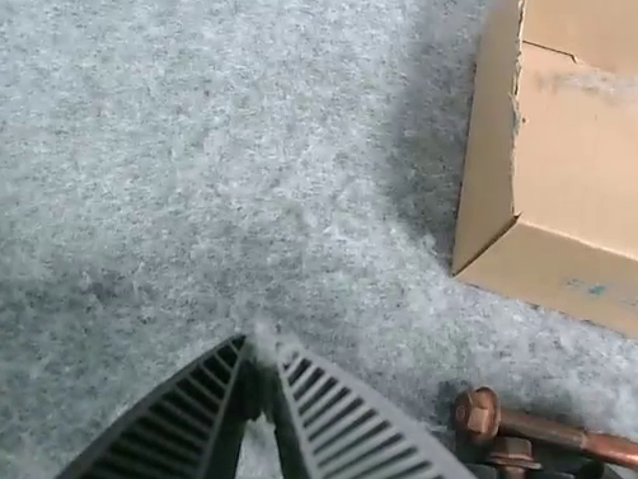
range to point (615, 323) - 22.9 cm
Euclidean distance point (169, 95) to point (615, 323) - 20.4 cm
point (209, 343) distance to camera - 19.8 cm
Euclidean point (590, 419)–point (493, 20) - 18.4 cm
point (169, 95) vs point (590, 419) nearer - point (590, 419)
